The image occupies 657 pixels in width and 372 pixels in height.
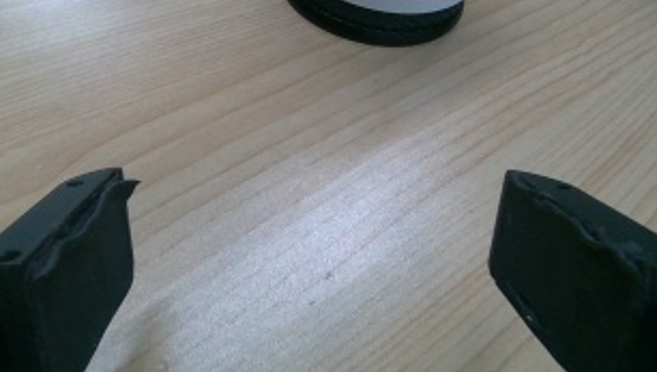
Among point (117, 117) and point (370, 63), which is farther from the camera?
point (370, 63)

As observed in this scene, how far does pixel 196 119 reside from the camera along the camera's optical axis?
0.155 metres

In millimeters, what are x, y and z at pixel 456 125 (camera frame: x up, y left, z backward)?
(22, -46, -176)

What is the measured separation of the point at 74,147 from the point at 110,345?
0.215ft

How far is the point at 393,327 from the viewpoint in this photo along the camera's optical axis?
0.127 m

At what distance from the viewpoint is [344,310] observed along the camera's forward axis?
0.127 meters

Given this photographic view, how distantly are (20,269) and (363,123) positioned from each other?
0.126m

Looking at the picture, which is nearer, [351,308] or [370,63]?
[351,308]

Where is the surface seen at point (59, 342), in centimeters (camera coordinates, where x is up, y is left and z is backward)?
(-2.4, 4.1, -6.6)

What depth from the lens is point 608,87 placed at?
205 mm

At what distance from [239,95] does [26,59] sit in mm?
77

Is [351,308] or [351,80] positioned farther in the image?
[351,80]

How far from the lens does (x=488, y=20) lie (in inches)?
8.64

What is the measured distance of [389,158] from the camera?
6.35 inches

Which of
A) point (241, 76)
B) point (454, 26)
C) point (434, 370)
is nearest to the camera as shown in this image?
point (434, 370)

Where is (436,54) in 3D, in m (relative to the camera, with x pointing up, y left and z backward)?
(0.054, -0.044, -0.198)

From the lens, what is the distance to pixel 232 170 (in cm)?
14.6

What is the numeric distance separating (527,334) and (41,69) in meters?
0.177

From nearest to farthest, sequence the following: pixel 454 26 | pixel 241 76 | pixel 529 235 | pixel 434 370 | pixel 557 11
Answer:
pixel 529 235 → pixel 434 370 → pixel 241 76 → pixel 454 26 → pixel 557 11

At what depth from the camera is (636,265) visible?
0.071 m

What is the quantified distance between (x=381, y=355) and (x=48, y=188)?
0.106 m

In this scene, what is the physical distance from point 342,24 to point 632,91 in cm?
12.4

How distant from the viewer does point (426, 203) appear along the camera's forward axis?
0.153 metres
